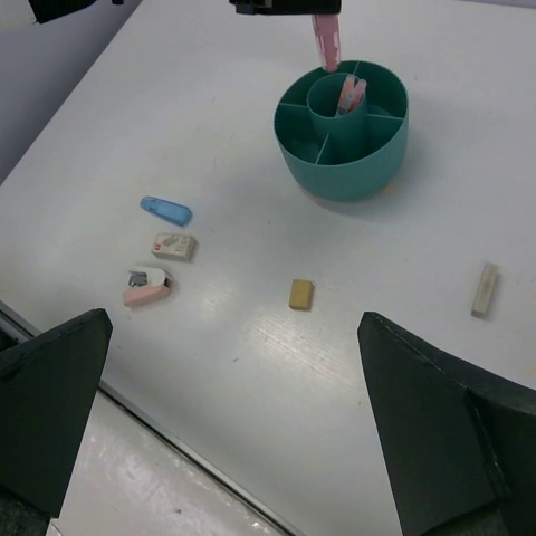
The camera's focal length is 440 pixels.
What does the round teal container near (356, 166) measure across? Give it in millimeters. approximately 149 mm
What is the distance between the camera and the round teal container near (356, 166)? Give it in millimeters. approximately 459 mm
